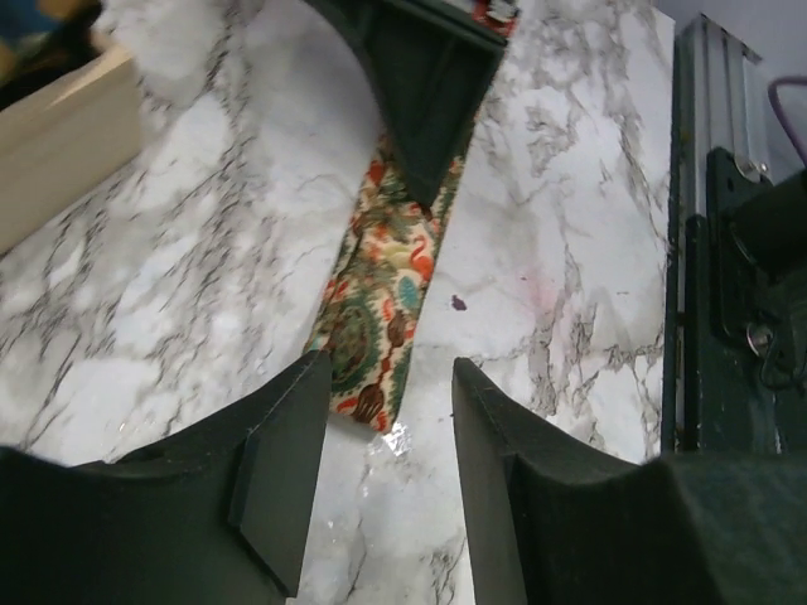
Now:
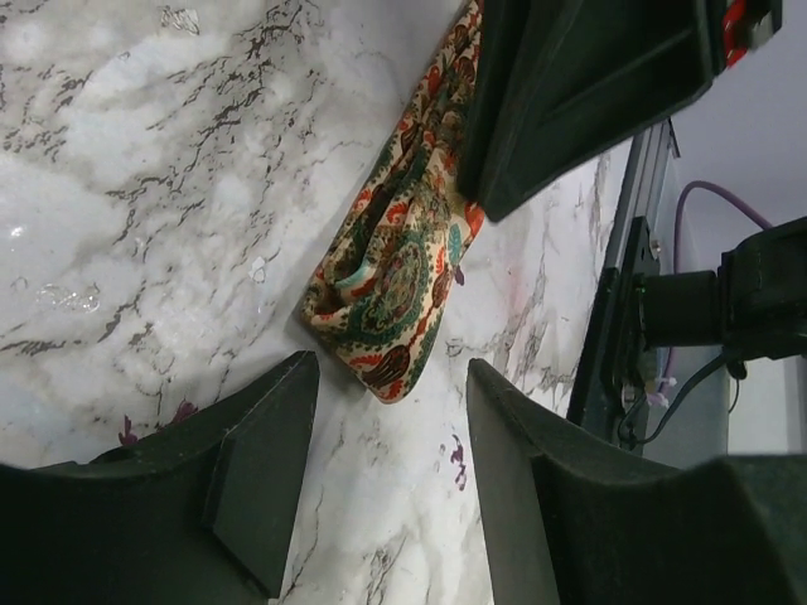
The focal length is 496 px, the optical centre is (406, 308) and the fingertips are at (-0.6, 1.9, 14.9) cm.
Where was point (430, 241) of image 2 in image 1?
[372, 299]
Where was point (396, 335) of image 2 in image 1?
[361, 378]
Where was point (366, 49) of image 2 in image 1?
[306, 180]
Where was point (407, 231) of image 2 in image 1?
[346, 299]
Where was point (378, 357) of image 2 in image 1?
[354, 399]
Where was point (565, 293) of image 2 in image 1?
[614, 268]
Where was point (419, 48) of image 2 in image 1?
[356, 152]
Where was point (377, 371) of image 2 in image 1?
[359, 410]
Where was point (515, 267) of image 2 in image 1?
[530, 272]
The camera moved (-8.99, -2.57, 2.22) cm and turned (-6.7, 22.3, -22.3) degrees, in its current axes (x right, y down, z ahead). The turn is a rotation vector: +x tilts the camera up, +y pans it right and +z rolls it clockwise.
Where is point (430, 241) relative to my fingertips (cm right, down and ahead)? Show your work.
In image 1: (372, 299)
Lens distortion: small
Corrected for the turn = (372, 299) rotated by (6.7, -22.3, 22.3) degrees = (185, 183)
Disparity in x = 185 - 430 = -245 px
Pixels from centre = 185 - 406 = -221 px
Depth = (focal length × move right - pixels from centre × move ahead) / disparity = (496 × (-8.99) - (-221) × 2.22) / (-245) = (-4459.04 - (-490.62)) / (-245) = -3968.42 / (-245) = 16.2 cm
Right of the camera = (x - centre x) × depth / focal length = (430 - 406) × 16.2 / 496 = 0.8 cm
Down from the camera = (y - centre y) × depth / focal length = (241 - 308) × 16.2 / 496 = -2.2 cm
From the fingertips = (right, down, depth) - fingertips = (0.8, -2.2, 16.2) - (-0.6, 1.9, 14.9) = (1.4, -4.1, 1.3) cm
Between the fingers? no
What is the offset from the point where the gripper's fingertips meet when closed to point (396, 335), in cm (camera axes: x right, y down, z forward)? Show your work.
In image 1: (361, 378)
Lens distortion: small
Corrected for the turn = (361, 378) rotated by (6.7, -22.3, 22.3) degrees = (139, 260)
Disparity in x = 139 - 396 = -257 px
Pixels from centre = 139 - 406 = -267 px
Depth = (focal length × move right - pixels from centre × move ahead) / disparity = (496 × (-8.99) - (-267) × 2.22) / (-257) = (-4459.04 - (-592.74)) / (-257) = -3866.3 / (-257) = 15.0 cm
Right of the camera = (x - centre x) × depth / focal length = (396 - 406) × 15.0 / 496 = -0.3 cm
Down from the camera = (y - centre y) × depth / focal length = (335 - 308) × 15.0 / 496 = 0.8 cm
From the fingertips = (right, down, depth) - fingertips = (-0.3, 0.8, 15.0) - (-0.6, 1.9, 14.9) = (0.3, -1.1, 0.1) cm
Between the fingers? maybe
